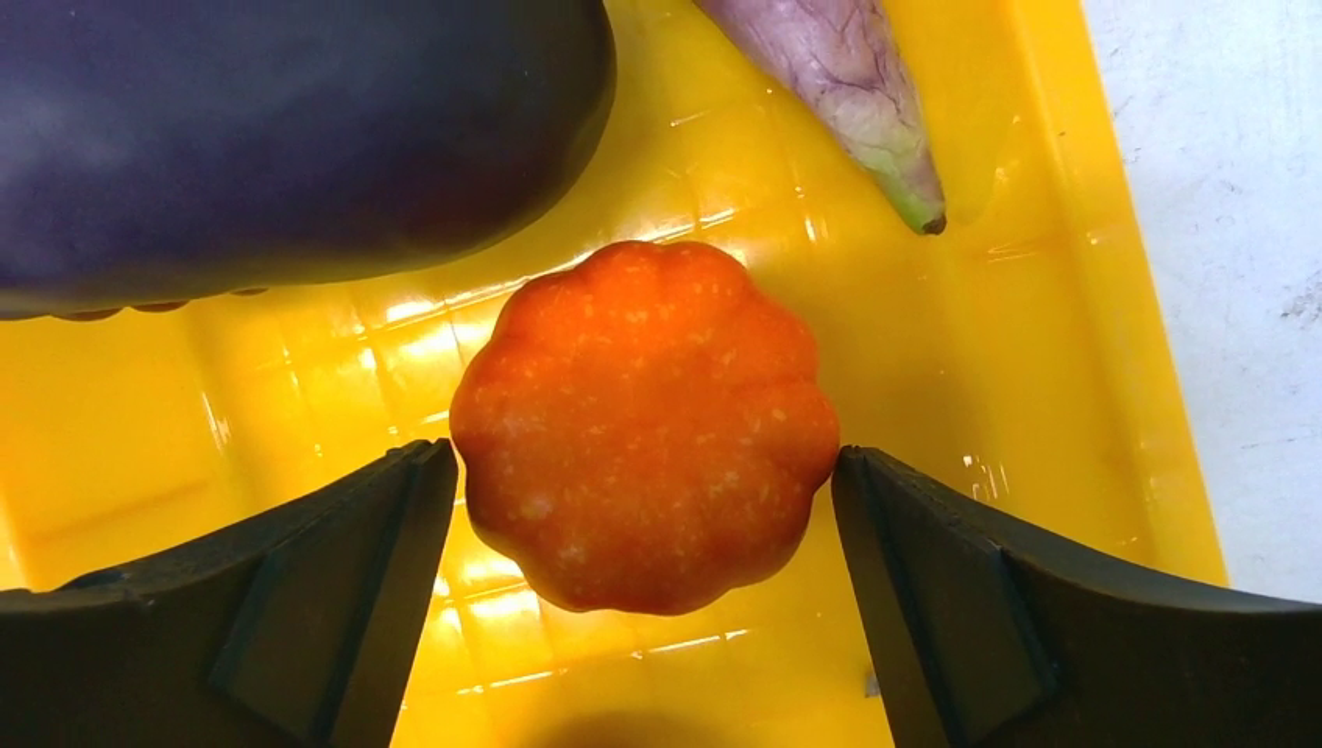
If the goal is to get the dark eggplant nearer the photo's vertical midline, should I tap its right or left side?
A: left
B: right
A
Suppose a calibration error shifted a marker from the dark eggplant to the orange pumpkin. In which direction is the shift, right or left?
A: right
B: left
A
